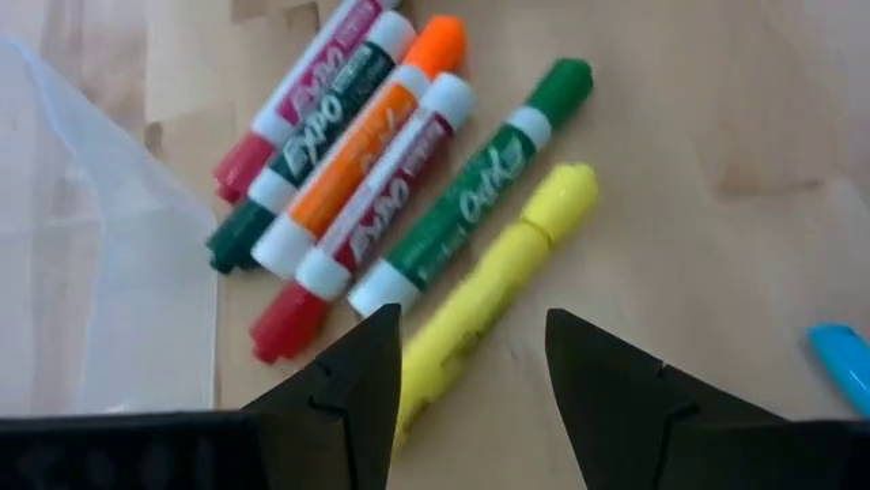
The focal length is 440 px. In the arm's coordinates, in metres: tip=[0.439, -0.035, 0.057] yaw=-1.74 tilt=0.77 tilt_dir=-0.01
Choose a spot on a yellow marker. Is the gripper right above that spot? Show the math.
Yellow marker: pixel (483, 300)
Spot straight below the gripper: (488, 354)
Gap right in the image: about 0.000 m
Gap up in the image: about 0.014 m
Image right, in the arm's axes = (cos(yaw), sin(yaw)) = (cos(-1.74), sin(-1.74)) = (-0.168, -0.986)
Image up, in the arm's axes = (-sin(yaw), cos(yaw)) = (0.986, -0.168)
Move = gap right * image right + gap up * image up = 0.000 * (-0.168, -0.986) + 0.014 * (0.986, -0.168) = (0.014, -0.002) m
Goal = tip + move = (0.439, -0.035) + (0.014, -0.002) = (0.453, -0.037) m
Distance to move = sqrt(0.014^2 + (-0.002)^2) = 0.014 m
Lined up (within 0.02 m)? 0.014 < 0.02, so yes
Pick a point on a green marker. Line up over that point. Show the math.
Green marker: pixel (476, 184)
Spot straight below the gripper: (488, 354)
Gap right in the image: about 0.000 m
Gap up in the image: about 0.054 m
Image right, in the arm's axes = (cos(yaw), sin(yaw)) = (cos(-1.74), sin(-1.74)) = (-0.168, -0.986)
Image up, in the arm's axes = (-sin(yaw), cos(yaw)) = (0.986, -0.168)
Move = gap right * image right + gap up * image up = 0.000 * (-0.168, -0.986) + 0.054 * (0.986, -0.168) = (0.053, -0.009) m
Goal = tip + move = (0.439, -0.035) + (0.053, -0.009) = (0.492, -0.044) m
Distance to move = sqrt(0.053^2 + (-0.009)^2) = 0.054 m
Already lined up (within 0.02 m)? 0.054 >= 0.02, so no
